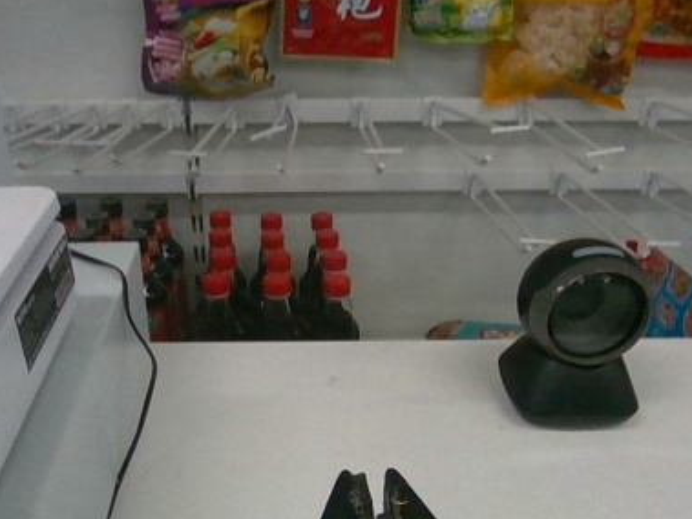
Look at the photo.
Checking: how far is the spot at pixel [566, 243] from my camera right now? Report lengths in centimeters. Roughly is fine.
The camera sees the spot at pixel [566, 243] at a depth of 54 centimetres.
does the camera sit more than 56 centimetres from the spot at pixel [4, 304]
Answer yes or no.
no
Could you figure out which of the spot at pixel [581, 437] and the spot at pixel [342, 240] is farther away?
Of the pair the spot at pixel [581, 437] and the spot at pixel [342, 240], the one farther out is the spot at pixel [342, 240].
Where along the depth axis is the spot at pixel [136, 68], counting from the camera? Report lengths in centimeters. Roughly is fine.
In this image, the depth of the spot at pixel [136, 68] is roughly 98 centimetres.
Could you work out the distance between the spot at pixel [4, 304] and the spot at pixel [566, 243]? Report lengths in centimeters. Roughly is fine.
Going straight from the spot at pixel [4, 304] to the spot at pixel [566, 243] covers 38 centimetres.
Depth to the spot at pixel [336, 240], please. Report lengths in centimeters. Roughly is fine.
The spot at pixel [336, 240] sits 96 centimetres from the camera.
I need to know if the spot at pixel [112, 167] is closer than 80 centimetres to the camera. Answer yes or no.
no
